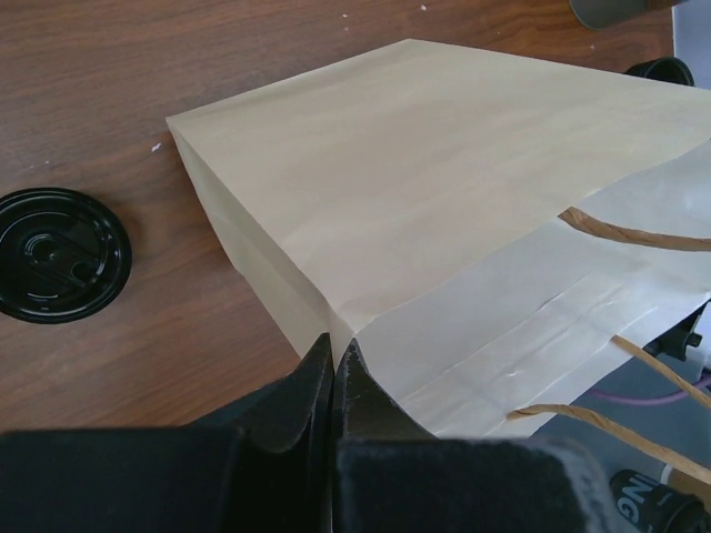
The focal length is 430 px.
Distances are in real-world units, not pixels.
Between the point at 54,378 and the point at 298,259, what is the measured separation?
0.31 m

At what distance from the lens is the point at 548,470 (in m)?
0.03

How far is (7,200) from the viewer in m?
0.26

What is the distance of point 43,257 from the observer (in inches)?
11.33

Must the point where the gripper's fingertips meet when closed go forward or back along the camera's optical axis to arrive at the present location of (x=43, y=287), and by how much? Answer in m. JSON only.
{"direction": "forward", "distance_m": 0.138}

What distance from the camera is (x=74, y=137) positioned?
31.2 centimetres

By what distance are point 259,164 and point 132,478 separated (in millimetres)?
189

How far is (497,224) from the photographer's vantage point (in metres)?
0.14

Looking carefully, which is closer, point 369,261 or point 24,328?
point 369,261

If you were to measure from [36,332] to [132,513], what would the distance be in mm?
374

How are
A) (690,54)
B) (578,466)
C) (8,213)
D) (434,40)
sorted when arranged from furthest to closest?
(690,54) > (434,40) > (8,213) > (578,466)

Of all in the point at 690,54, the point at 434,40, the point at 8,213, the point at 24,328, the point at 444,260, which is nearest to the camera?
the point at 444,260

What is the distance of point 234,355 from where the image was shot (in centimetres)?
38.9

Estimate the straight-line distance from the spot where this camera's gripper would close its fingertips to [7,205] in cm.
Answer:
24.8

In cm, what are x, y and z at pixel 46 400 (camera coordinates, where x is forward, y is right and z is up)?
(33.3, -24.7, -10.1)

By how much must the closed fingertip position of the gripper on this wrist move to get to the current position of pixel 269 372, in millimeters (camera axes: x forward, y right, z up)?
(258, -79, -72)

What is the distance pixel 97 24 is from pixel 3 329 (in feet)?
0.76

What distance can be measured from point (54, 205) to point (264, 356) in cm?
20.5

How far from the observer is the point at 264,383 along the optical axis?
40.6cm

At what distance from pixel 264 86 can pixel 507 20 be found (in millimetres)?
271

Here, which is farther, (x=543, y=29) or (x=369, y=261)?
(x=543, y=29)

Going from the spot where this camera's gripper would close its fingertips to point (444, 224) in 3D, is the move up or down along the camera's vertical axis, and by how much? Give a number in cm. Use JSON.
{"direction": "up", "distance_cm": 3.9}

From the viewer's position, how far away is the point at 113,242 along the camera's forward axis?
30.2cm

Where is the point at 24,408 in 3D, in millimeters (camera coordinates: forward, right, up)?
(328, -259, -106)

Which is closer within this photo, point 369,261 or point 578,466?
point 578,466

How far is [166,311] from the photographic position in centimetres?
35.9

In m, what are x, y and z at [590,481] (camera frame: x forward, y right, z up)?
(0.031, 0.017, -0.016)
